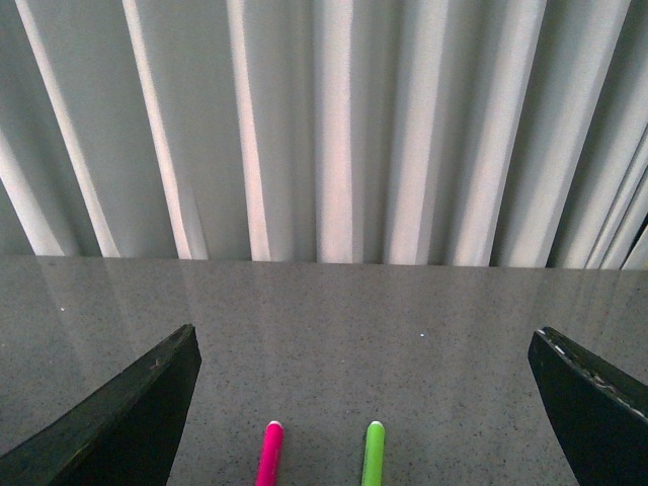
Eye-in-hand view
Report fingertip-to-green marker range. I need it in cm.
My estimate: 31.1 cm.
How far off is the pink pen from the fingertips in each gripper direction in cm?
5.6 cm to the left, 26.7 cm down and 14.1 cm forward.
